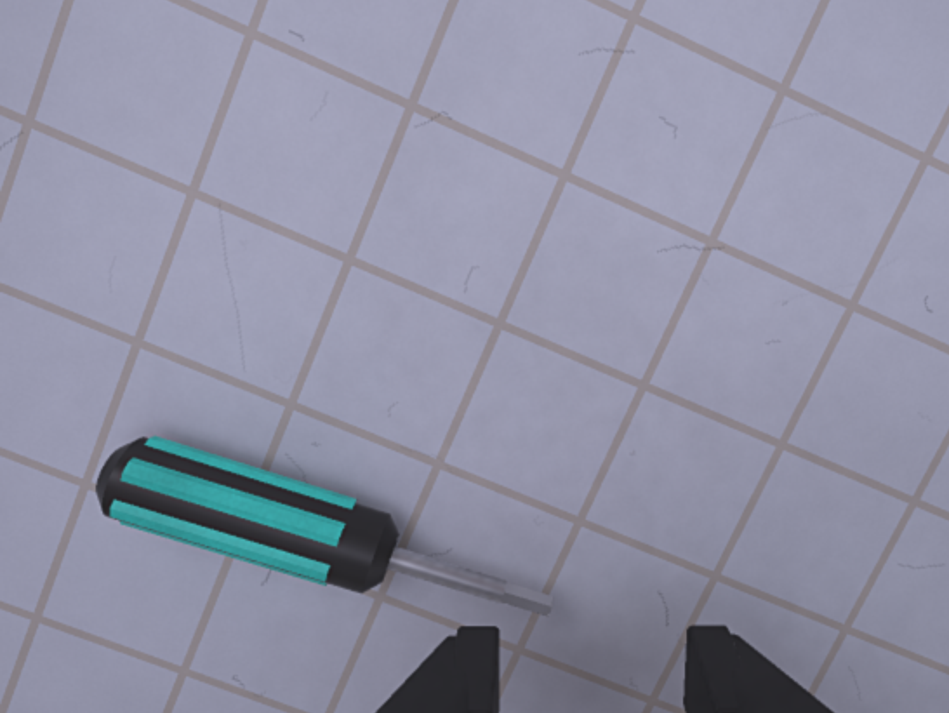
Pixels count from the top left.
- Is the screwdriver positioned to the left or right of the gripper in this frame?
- left
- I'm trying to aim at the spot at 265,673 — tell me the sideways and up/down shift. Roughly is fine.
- left 0.07 metres / down 0.02 metres
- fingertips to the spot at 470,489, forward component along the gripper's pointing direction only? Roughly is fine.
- 0.03 metres
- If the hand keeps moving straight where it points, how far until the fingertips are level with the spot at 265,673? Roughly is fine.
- 0.03 metres
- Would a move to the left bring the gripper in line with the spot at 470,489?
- yes
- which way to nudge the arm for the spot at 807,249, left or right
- right
